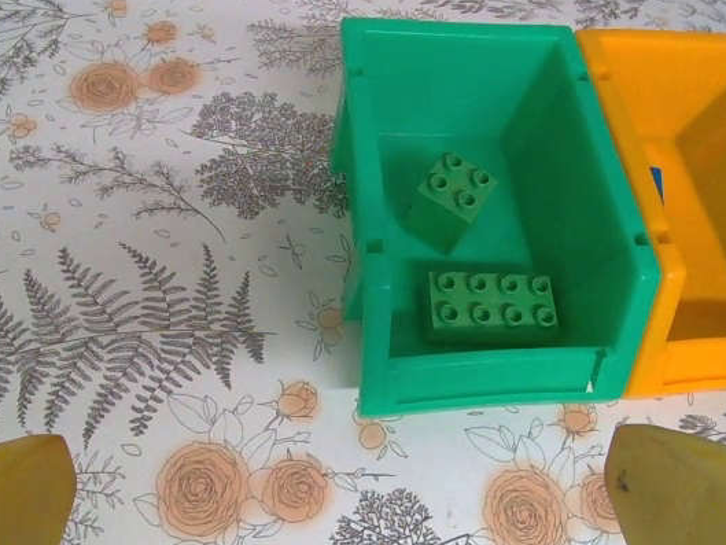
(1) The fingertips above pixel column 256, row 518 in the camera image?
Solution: Yes.
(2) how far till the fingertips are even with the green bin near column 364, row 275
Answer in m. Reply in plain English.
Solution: The along-axis distance from the fingertips to the green bin near column 364, row 275 works out to 0.111 m.
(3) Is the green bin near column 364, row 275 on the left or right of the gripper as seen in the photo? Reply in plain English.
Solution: Relative to my fingers, the green bin near column 364, row 275 is on my right.
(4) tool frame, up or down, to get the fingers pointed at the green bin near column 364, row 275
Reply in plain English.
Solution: In the tool frame, pointing straight at the green bin near column 364, row 275 requires the gripper to move down.
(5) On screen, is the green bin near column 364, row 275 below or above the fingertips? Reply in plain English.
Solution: The green bin near column 364, row 275 appears above the fingertips in the picture.
